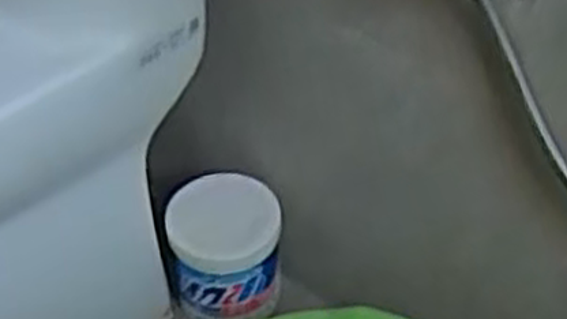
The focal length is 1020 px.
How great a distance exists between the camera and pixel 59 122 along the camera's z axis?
0.835 meters

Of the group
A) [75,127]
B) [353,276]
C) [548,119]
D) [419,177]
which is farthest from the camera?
[353,276]

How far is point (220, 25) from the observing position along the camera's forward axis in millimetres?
978

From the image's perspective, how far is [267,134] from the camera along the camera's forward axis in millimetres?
1045

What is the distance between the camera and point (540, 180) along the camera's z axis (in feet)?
2.725

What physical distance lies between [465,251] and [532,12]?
0.958 feet

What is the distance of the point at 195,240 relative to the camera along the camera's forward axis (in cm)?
99.8

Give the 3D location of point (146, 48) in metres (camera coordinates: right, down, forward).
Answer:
(-0.109, -0.089, 0.840)

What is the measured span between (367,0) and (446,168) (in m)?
0.181

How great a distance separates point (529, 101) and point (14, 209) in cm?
42.2

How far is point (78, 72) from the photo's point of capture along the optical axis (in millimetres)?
802

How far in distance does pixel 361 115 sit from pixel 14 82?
0.326 meters

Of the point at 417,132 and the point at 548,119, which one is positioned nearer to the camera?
the point at 548,119

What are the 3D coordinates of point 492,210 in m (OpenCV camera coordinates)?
(0.188, 0.046, 0.907)

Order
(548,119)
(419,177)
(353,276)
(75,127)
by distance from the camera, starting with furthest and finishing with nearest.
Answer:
1. (353,276)
2. (419,177)
3. (75,127)
4. (548,119)

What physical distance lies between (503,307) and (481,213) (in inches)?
3.60

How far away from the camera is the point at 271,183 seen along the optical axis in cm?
107.3

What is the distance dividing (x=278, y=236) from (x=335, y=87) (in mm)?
183

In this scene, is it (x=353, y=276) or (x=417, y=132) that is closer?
(x=417, y=132)

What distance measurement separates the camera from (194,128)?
1083mm

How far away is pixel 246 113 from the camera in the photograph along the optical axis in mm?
1041

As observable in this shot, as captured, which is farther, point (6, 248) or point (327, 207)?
point (327, 207)

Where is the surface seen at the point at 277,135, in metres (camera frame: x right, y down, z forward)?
(-0.006, -0.024, 1.039)
